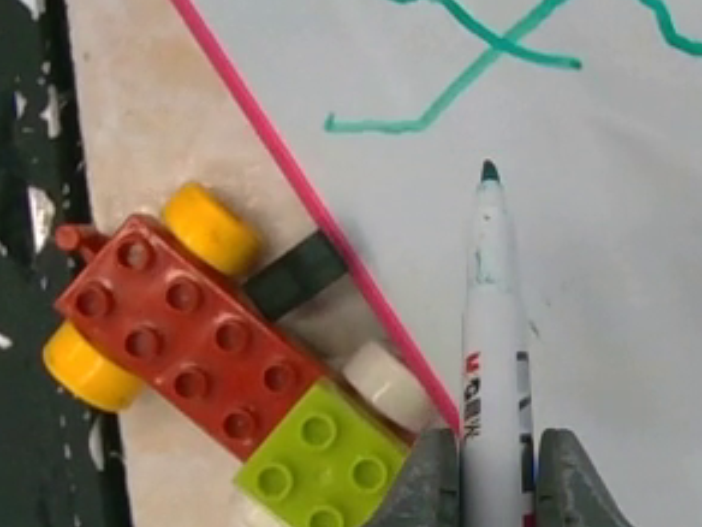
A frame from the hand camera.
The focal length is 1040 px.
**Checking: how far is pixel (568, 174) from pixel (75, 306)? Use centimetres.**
Just about 13.2 centimetres.

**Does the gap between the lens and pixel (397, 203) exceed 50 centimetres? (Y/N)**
N

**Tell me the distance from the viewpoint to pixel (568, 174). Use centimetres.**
It's roughly 21.3 centimetres from the lens.

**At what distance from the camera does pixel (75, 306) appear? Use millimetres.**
Somewhere near 276 millimetres.

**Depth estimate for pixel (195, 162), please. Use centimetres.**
Around 30.5 centimetres.

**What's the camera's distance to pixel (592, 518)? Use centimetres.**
About 10.1 centimetres.

